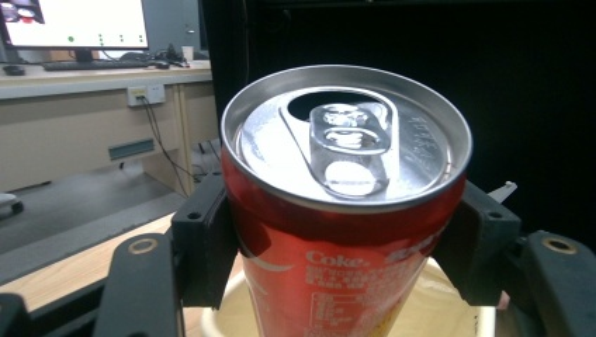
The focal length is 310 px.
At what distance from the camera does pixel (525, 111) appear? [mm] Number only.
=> 773
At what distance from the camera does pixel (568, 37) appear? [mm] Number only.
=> 685
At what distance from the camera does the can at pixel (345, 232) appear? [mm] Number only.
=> 61
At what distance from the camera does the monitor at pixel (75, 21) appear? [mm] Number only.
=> 1406
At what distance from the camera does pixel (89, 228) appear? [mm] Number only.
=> 1501
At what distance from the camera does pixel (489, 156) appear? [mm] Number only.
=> 852
